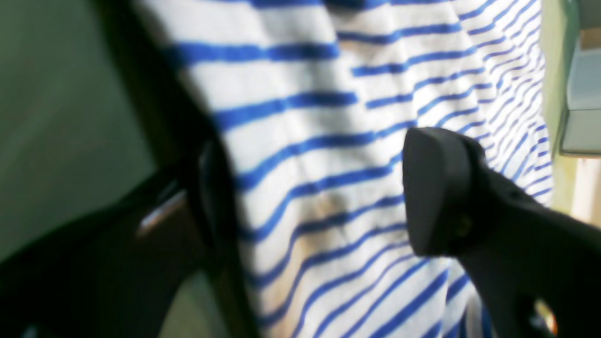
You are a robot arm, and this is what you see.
Q1. Checking: how far is the t-shirt at (356,145) from point (242,327)? Give it in m. No need to be exact. Reply in plain English.
A1. Roughly 0.09m in a straight line.

Q2. Find the depth of the t-shirt at (356,145). Give it in m. No need to be exact. Reply in plain English.
A2. That's 0.13m.

Q3. dist point (283,71) to point (135,225)? Give it in m. No need to be exact. Reply in plain English.
A3. roughly 0.07m

